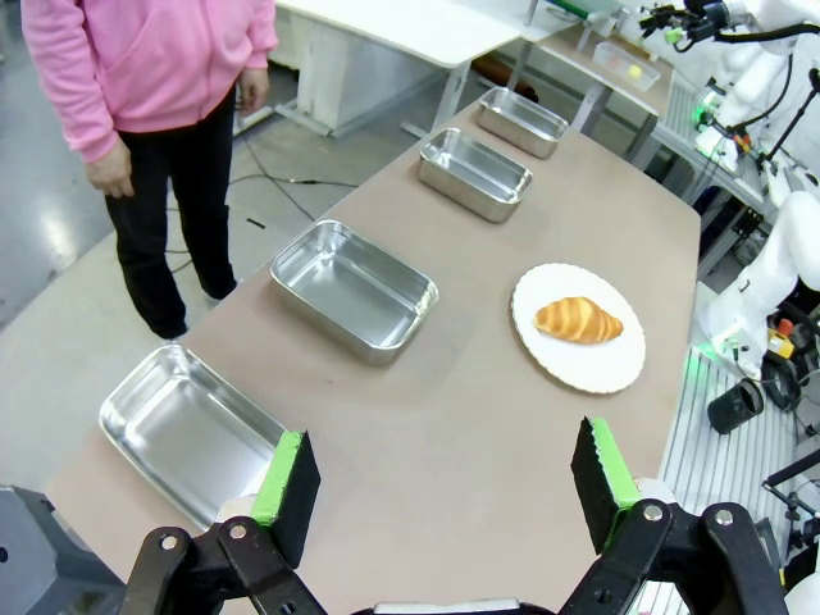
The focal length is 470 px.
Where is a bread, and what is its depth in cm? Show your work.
Pixel: (577, 319)
Edges: (579, 296), (579, 344)
Span in the image = 344 − 296 = 48 px
Physical span ≈ 6.8 cm
Distance from the camera = focal length × physical span ÷ span in the image = 470 × 6.8 ÷ 48 = 66.6 cm
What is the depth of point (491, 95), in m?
0.942
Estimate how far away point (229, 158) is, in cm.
102.7
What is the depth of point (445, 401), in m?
0.542
